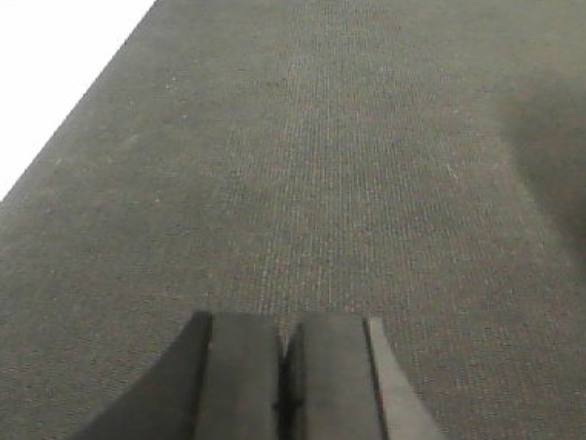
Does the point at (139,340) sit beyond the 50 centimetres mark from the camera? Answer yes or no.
no
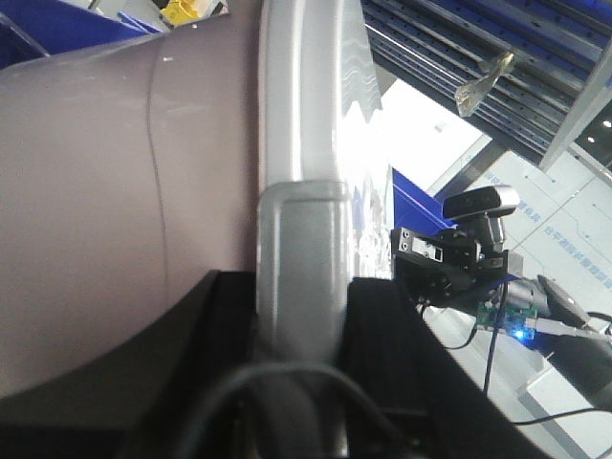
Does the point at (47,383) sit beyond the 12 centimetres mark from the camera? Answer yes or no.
no
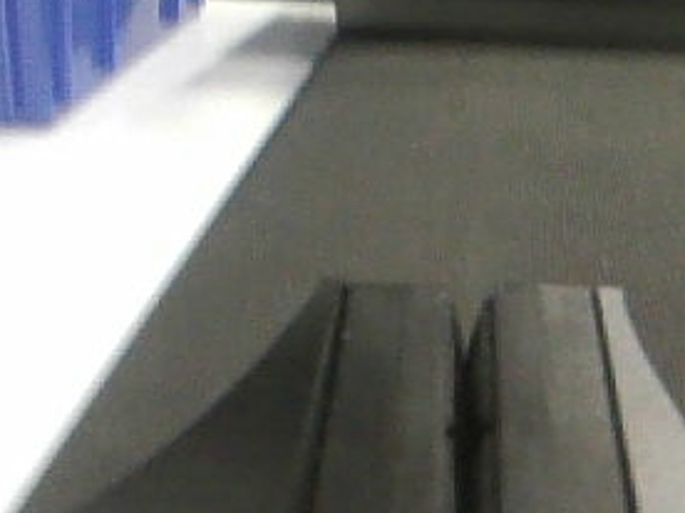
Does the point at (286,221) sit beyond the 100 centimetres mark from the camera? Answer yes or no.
no
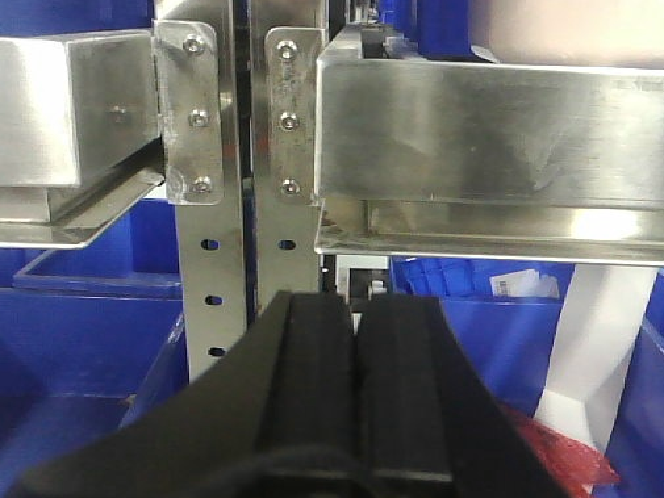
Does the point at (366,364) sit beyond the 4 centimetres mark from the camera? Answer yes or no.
yes
